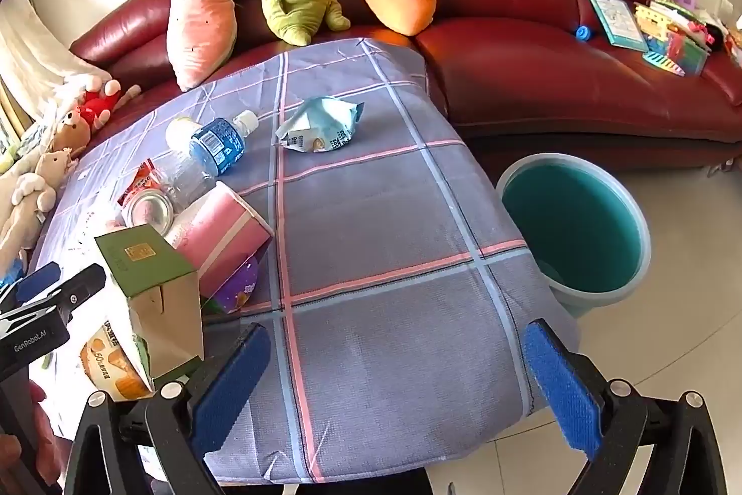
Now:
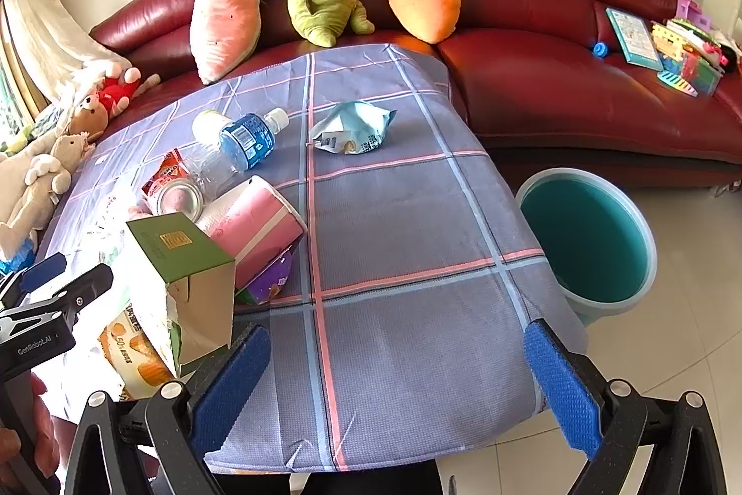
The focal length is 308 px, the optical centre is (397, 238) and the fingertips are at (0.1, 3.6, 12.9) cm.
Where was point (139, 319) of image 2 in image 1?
[115, 333]
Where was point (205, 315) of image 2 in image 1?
[178, 326]
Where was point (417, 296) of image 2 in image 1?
[391, 296]
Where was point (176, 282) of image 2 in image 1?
[144, 294]
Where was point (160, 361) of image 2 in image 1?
[136, 374]
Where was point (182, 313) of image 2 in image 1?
[152, 325]
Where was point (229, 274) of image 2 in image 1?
[193, 284]
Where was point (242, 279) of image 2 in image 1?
[209, 288]
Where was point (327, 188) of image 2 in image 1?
[296, 188]
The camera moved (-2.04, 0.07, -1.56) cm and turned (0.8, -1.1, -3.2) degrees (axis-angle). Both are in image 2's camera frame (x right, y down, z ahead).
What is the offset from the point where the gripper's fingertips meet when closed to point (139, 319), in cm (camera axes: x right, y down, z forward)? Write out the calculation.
In image 1: (115, 333)
Lens distortion: too large to triangulate
Depth by eye ≈ 19.4 cm
Right of the camera ≈ -22.9 cm
Down from the camera ≈ 7.2 cm
Offset = (right, down, depth) - fingertips = (-22.9, 7.2, 19.4) - (0.1, 3.6, 12.9) = (-23.0, 3.6, 6.5) cm
Is that point where the fingertips would close? no
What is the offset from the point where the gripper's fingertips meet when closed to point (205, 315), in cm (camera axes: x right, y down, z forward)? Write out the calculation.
In image 1: (178, 326)
Lens distortion: too large to triangulate
Depth by eye ≈ 18.7 cm
Right of the camera ≈ -13.9 cm
Down from the camera ≈ 5.6 cm
Offset = (right, down, depth) - fingertips = (-13.9, 5.6, 18.7) - (0.1, 3.6, 12.9) = (-14.0, 2.0, 5.8) cm
Is that point where the fingertips would close? no
